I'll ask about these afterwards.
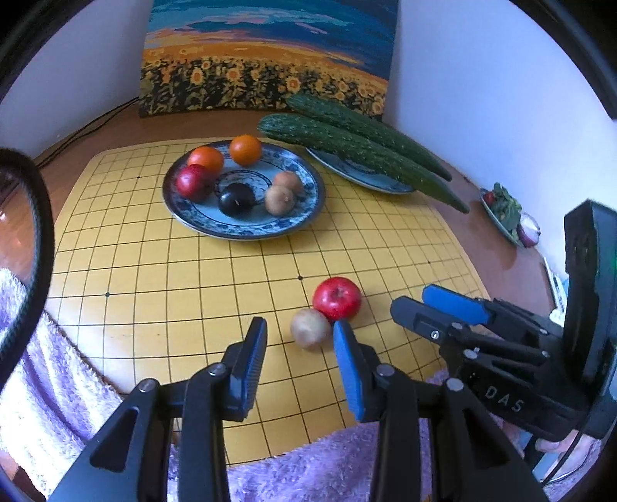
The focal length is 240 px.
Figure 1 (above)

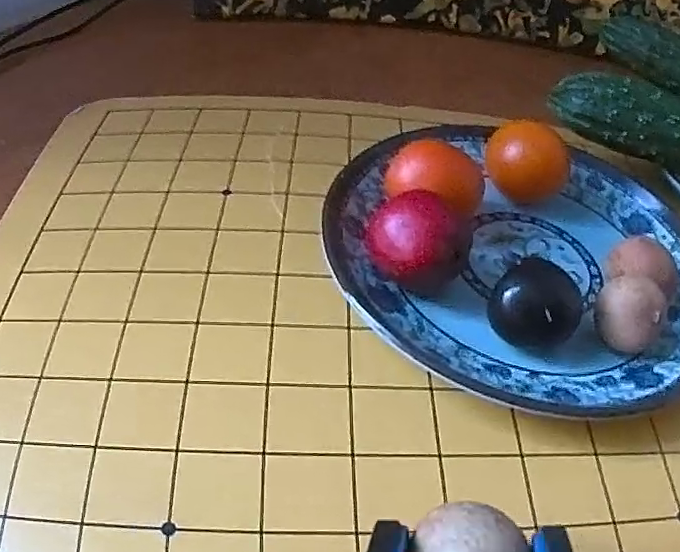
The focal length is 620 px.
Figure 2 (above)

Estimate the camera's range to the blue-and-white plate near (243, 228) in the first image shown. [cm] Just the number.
17.8

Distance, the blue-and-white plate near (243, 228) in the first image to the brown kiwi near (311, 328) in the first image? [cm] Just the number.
9.5

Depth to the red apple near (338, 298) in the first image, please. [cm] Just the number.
13.7

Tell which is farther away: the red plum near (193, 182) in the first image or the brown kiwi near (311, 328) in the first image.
red plum

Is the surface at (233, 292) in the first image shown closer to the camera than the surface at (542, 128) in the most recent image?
yes

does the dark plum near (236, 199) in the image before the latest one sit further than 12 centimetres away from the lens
yes

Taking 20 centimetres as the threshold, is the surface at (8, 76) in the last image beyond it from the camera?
yes

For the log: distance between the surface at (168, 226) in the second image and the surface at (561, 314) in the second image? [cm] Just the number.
14.1

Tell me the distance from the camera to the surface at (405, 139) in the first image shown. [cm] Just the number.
28.5

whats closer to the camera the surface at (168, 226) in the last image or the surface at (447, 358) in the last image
surface at (447, 358) in the last image

